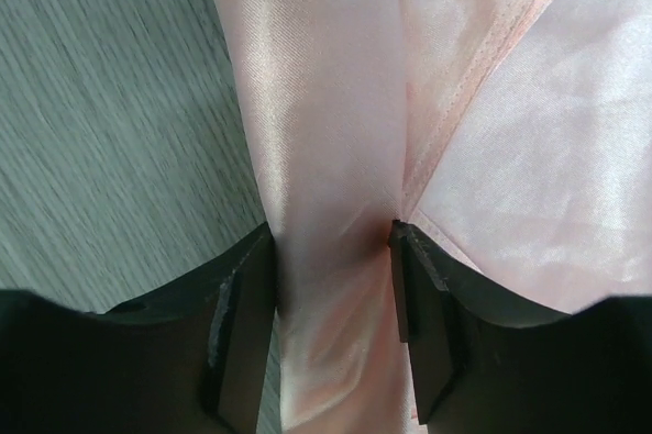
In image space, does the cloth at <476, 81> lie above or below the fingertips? above
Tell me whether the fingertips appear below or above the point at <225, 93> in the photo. below
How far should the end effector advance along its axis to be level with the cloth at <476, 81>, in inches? 1.7 inches
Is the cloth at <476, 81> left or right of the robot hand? right
